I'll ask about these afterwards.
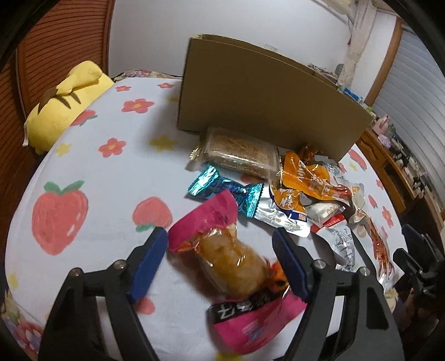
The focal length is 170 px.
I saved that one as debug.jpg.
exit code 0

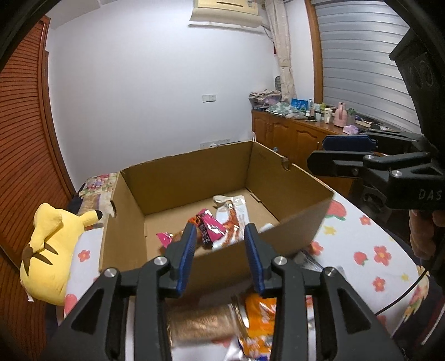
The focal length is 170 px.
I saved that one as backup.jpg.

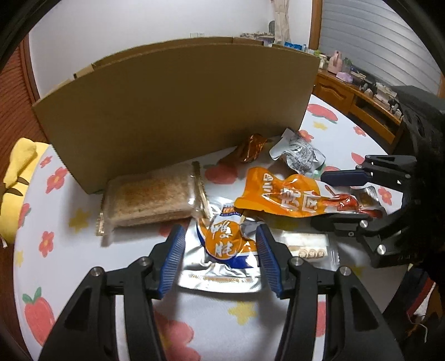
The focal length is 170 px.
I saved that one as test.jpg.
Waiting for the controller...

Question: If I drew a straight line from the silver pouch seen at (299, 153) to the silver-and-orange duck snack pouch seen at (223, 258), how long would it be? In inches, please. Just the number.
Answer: 5.5

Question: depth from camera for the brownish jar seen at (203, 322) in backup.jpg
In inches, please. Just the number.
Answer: 6.4

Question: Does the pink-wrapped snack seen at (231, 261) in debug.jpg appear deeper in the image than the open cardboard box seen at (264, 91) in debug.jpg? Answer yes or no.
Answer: no

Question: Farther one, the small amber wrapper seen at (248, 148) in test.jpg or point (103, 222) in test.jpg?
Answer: small amber wrapper seen at (248, 148) in test.jpg

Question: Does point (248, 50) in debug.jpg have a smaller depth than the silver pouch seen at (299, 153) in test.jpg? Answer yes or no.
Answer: yes

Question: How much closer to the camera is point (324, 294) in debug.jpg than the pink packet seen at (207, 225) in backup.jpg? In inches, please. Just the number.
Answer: 10.1

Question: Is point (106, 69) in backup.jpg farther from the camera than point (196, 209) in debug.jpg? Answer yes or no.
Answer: yes

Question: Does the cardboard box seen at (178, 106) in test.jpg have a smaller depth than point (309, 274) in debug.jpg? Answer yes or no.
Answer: no

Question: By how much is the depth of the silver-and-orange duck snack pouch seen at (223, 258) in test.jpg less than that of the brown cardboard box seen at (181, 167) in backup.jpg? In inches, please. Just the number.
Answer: 9.4

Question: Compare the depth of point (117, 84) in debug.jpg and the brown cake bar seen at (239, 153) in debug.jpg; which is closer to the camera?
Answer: brown cake bar seen at (239, 153) in debug.jpg

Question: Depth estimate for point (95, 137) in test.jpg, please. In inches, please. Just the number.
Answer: 4.5

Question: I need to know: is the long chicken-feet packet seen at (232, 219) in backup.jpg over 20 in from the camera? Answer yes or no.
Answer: no

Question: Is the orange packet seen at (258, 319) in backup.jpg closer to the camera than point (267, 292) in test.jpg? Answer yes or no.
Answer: no

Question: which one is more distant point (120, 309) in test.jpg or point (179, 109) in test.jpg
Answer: point (179, 109) in test.jpg

